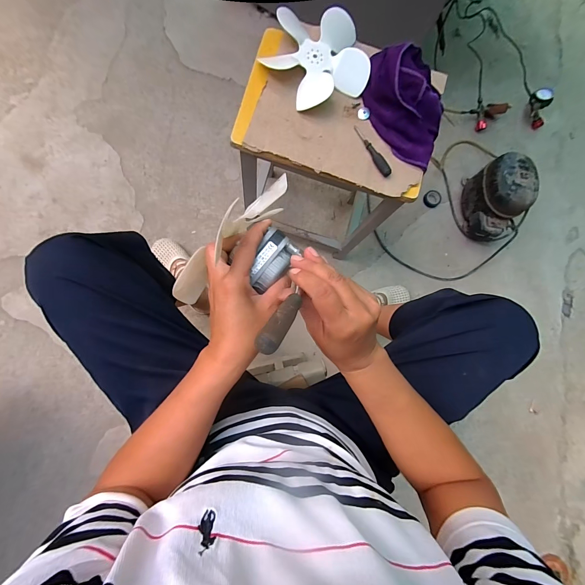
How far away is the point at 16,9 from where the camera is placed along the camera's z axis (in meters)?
0.930

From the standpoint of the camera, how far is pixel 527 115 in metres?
1.047

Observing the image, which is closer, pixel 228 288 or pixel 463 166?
pixel 228 288

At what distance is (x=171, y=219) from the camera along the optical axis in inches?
35.43

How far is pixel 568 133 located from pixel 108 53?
5.162 feet

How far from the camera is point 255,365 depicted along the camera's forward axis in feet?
2.791

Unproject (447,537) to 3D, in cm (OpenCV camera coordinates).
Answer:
(14.2, 22.5, 26.9)

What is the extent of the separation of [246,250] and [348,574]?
268 millimetres

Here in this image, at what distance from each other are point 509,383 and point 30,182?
160.3cm

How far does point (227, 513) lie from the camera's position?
0.705 feet

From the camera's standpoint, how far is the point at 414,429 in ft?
1.119

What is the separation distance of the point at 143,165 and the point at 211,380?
867 millimetres

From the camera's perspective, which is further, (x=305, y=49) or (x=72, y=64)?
(x=72, y=64)

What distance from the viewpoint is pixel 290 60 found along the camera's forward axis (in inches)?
19.58

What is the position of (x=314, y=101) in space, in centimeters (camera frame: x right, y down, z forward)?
(3.7, -31.7, 49.9)

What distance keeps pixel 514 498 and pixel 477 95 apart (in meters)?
1.311

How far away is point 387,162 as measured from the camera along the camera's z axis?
0.504 metres

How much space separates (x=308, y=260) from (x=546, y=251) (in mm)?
1114

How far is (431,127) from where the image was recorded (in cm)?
51.1

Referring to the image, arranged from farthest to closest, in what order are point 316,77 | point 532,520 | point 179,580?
point 532,520 → point 316,77 → point 179,580

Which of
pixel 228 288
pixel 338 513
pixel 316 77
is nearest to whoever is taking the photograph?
pixel 338 513

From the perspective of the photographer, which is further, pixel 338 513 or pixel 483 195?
pixel 483 195

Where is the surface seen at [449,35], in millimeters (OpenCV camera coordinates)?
(557, -911, 1072)
